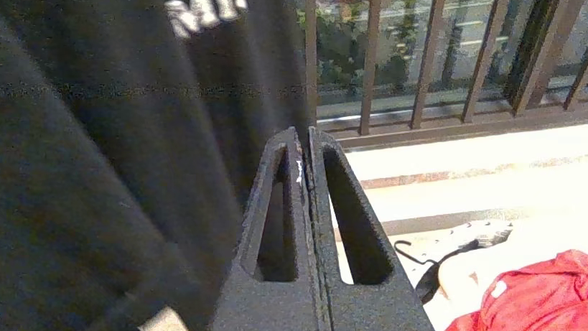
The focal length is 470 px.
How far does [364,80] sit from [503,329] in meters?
0.57

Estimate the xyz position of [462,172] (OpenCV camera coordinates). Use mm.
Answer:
(399, 17, 1147)

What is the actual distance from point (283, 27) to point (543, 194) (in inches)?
46.04

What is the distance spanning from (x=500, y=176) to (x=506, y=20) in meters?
0.40

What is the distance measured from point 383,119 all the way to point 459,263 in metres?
0.41

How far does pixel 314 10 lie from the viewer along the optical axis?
0.93 m

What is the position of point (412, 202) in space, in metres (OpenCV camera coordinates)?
(0.307, 0.096, 1.259)

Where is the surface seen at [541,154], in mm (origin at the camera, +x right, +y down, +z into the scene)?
(587, -28, 1155)

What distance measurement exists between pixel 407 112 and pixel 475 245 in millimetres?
372

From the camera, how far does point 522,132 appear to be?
119.5 cm

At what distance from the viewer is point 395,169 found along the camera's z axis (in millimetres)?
1139

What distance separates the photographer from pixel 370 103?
1131 mm

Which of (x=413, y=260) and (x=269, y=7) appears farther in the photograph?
(x=413, y=260)

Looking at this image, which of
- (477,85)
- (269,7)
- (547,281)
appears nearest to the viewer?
(269,7)

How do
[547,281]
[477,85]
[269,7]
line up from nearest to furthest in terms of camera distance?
[269,7]
[547,281]
[477,85]

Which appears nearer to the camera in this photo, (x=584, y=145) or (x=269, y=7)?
(x=269, y=7)

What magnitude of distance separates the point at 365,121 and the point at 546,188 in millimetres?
538

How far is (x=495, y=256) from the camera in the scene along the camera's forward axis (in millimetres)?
898

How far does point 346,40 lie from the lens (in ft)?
3.27

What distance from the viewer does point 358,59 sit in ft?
3.41

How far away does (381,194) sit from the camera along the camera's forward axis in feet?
4.00

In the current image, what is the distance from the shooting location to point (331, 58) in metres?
1.03

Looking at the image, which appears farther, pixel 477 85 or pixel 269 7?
pixel 477 85
